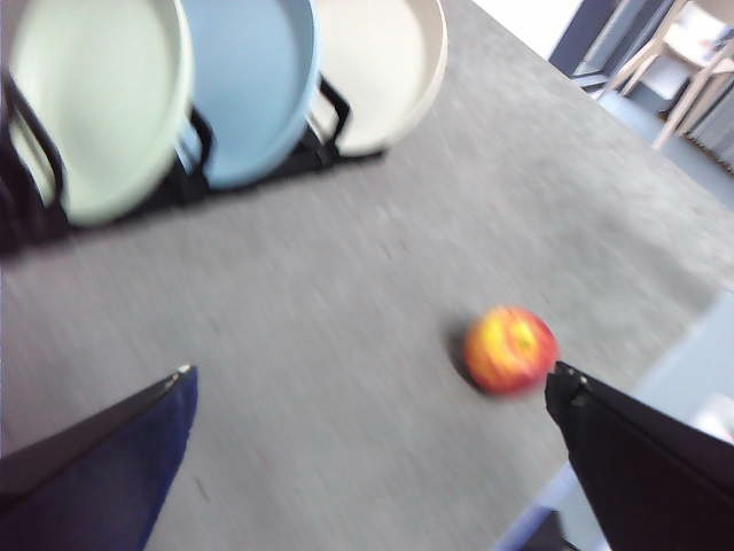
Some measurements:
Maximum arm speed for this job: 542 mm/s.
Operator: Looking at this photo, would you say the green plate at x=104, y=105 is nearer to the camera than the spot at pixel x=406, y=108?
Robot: Yes
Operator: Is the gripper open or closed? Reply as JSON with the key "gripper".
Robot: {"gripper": "open"}
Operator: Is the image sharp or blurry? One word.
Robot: Blurry
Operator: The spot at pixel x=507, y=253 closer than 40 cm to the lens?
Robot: No
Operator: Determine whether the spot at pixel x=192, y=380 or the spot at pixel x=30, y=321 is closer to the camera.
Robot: The spot at pixel x=192, y=380
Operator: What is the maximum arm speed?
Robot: The maximum arm speed is 542 mm/s.
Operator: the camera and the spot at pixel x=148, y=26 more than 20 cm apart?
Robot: Yes
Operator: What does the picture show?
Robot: A grey surface holds a round red and yellow fruit and a black rack of pastel-coloured plates, with dark gripper fingers at the lower edges.
